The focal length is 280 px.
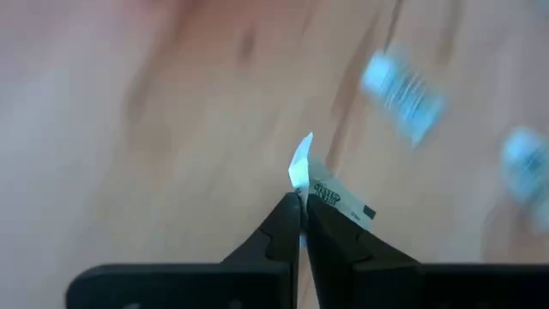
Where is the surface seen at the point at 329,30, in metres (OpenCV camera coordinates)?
(0.035, -0.083, 0.181)

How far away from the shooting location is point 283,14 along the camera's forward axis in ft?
0.587

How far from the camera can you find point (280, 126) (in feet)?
0.527

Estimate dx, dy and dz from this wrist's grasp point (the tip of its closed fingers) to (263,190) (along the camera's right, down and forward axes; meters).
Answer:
(-0.017, -0.001, 0.041)

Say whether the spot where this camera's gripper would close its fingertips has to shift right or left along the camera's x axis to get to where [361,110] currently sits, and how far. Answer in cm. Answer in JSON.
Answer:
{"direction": "right", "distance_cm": 4.2}

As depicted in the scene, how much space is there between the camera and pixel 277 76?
16.8 centimetres

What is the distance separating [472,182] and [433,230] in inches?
1.64

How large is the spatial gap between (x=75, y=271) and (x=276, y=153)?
4.46 inches

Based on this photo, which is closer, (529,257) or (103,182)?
(103,182)

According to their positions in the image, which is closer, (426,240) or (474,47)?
(426,240)

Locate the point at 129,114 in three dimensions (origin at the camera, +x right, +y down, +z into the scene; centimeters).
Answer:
(-8.0, -2.3, 15.0)

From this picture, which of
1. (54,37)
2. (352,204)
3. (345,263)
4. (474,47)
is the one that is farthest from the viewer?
(474,47)

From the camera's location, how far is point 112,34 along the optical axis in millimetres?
159

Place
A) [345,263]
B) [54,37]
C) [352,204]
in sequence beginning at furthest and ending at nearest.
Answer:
[54,37], [352,204], [345,263]

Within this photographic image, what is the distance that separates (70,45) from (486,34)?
0.273 meters

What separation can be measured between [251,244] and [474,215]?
0.524 feet

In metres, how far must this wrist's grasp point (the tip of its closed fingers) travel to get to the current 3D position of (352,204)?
0.026

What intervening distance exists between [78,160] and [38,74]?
0.178 ft

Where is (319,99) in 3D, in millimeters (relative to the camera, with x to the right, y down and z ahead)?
(26, -35, 168)

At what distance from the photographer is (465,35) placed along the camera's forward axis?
0.646 ft

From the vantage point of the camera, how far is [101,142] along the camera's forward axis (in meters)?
0.144

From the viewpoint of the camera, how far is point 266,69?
0.168 m

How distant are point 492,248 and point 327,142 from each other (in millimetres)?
116

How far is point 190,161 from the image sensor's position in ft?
0.488

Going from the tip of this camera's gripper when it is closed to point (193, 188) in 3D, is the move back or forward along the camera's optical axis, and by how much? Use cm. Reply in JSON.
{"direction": "forward", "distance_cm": 3.6}

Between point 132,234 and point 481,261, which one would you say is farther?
point 481,261

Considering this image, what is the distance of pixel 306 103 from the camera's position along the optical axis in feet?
0.546
